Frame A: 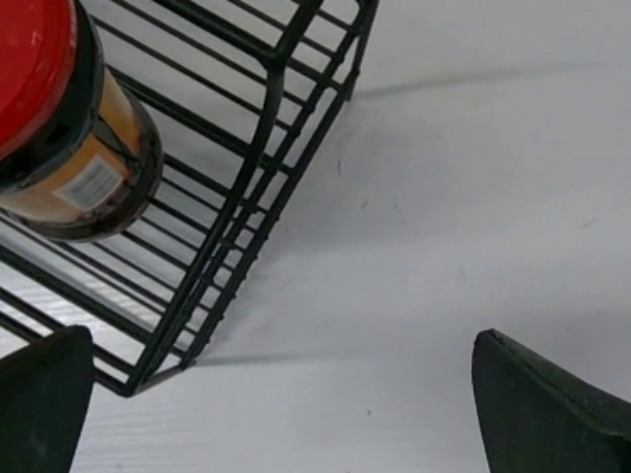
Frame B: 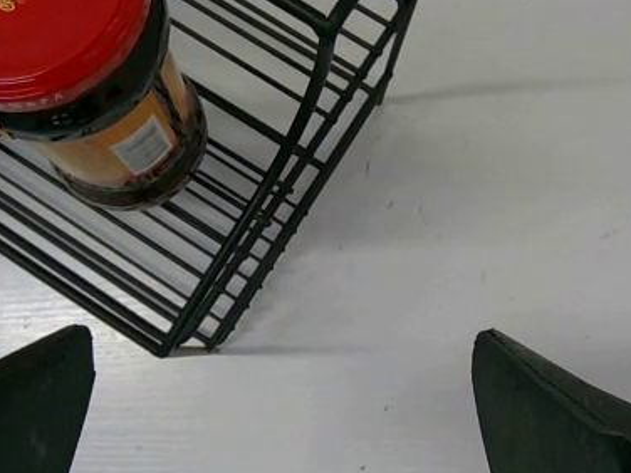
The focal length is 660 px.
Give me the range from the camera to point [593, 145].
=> Its depth is about 44.2 cm.
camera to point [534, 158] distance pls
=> Roughly 44.0 cm from the viewpoint.
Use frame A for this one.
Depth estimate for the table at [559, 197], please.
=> I'd estimate 42.6 cm.
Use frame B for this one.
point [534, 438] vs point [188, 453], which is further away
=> Point [188, 453], I'd say.
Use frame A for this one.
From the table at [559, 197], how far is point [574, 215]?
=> Close to 1.5 cm.
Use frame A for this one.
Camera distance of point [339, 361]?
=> I'd estimate 41.1 cm.
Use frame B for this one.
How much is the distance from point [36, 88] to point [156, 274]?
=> Straight line: 27.6 cm.
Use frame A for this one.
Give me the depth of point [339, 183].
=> That's 42.2 cm.
